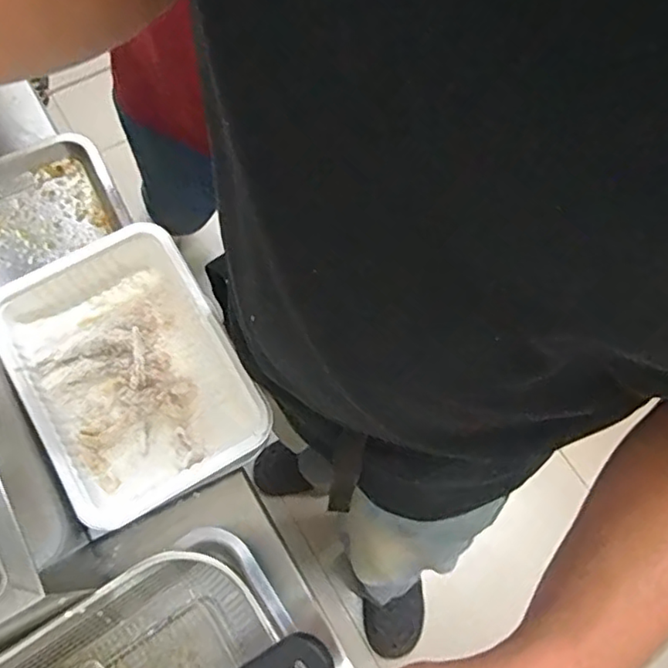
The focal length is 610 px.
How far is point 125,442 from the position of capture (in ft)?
1.953

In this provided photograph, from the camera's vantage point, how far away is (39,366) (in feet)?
1.941

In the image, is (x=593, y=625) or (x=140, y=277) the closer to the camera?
(x=593, y=625)

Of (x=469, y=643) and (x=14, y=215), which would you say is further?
(x=469, y=643)

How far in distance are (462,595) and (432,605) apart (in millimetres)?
62

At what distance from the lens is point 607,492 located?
1.173 ft

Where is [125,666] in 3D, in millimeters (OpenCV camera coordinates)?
(-186, 294, 534)

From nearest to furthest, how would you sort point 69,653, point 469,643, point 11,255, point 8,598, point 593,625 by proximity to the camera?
point 593,625 < point 8,598 < point 69,653 < point 11,255 < point 469,643

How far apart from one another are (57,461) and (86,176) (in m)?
0.345

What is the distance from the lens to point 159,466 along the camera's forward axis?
58.8cm

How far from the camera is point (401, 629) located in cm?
121.3

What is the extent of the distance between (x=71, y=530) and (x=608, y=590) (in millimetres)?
447

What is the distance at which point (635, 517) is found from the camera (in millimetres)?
322

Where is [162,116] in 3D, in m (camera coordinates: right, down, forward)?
(-0.225, -0.283, 0.788)

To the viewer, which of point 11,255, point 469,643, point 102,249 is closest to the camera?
point 102,249

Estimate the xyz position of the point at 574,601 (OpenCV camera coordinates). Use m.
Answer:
(0.115, 0.129, 0.305)

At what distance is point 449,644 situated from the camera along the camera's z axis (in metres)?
1.183

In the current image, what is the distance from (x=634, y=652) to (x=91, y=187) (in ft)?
2.190

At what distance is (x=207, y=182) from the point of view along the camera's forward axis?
1.094 meters

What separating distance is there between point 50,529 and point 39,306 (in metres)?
0.220

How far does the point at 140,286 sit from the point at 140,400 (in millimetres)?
126

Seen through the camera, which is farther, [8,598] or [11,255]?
[11,255]

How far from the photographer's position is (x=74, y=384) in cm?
59.7
